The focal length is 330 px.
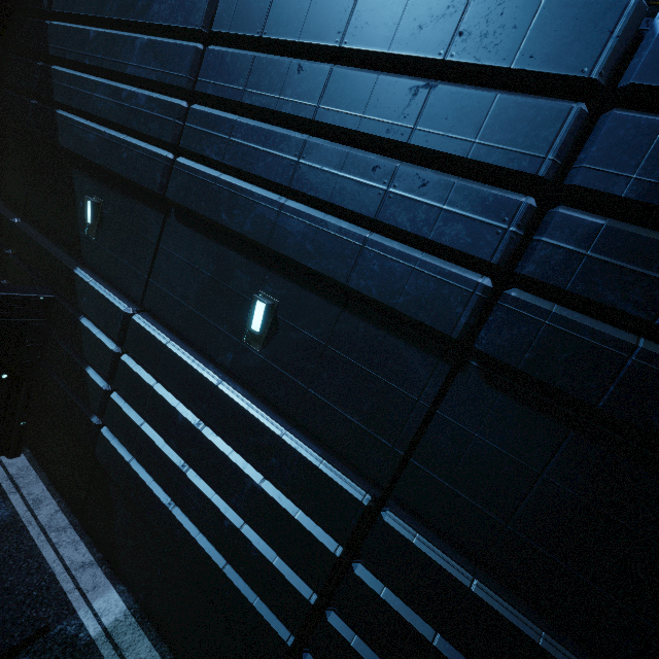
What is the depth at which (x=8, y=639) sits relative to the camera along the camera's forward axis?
6.04 metres

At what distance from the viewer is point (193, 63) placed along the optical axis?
18.9 ft

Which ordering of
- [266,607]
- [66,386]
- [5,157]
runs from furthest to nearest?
[5,157]
[66,386]
[266,607]

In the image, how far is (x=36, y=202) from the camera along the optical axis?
9.00 m

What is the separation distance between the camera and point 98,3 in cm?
703

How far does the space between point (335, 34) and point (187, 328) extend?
5169 mm

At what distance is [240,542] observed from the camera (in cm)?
547

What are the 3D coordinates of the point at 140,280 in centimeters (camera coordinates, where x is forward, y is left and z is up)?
(692, 397, 103)

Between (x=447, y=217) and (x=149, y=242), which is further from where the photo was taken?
(x=149, y=242)

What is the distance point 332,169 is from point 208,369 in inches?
153

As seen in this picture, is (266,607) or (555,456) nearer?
(555,456)

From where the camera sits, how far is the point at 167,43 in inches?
237

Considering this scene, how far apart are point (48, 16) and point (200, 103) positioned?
640 cm

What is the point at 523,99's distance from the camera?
11.3ft

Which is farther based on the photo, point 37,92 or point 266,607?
point 37,92

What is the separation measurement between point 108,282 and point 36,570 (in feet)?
21.2

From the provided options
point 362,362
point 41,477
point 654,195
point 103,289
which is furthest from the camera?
point 41,477

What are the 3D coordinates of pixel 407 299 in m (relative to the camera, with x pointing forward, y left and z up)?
(4.07, -0.96, 0.37)

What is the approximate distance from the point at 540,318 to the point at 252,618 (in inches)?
246

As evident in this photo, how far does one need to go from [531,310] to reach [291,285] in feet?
10.5

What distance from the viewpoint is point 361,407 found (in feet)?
15.1

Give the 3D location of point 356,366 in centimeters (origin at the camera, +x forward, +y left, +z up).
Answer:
(464, -38, -51)

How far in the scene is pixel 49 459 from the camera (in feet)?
29.5
